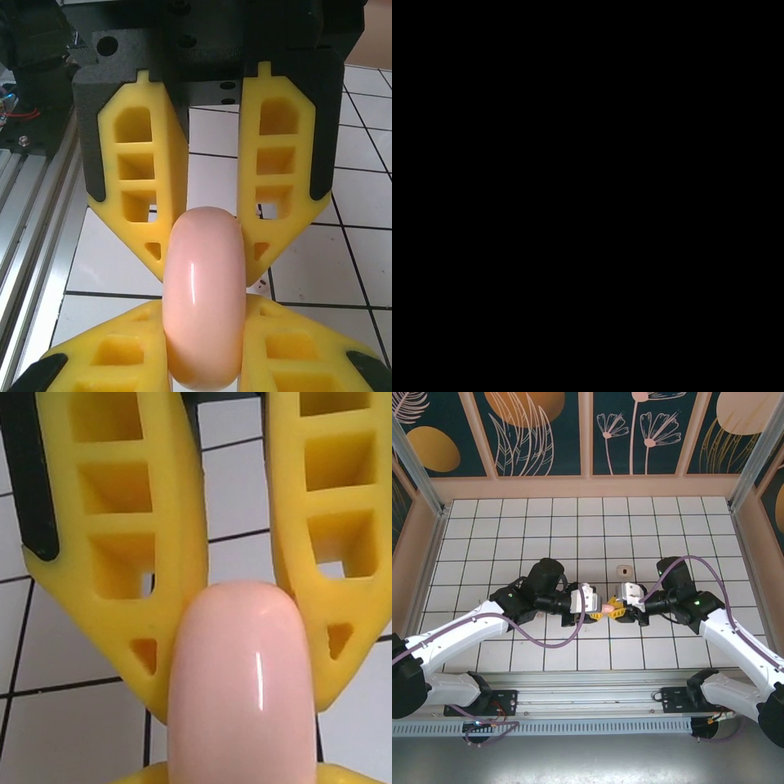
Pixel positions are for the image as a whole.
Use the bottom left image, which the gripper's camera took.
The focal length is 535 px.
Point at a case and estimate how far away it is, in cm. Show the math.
Location: (241, 743)
Edge pixels: (168, 739), (314, 739)
Size in pixels = 314 − 168 = 146 px
True size ≈ 1.9 cm
Depth = focal length × true size ÷ size in pixels = 535 × 1.9 ÷ 146 = 7.0 cm
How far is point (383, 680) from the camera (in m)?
0.304
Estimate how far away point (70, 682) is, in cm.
35.2
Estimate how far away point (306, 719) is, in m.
0.070
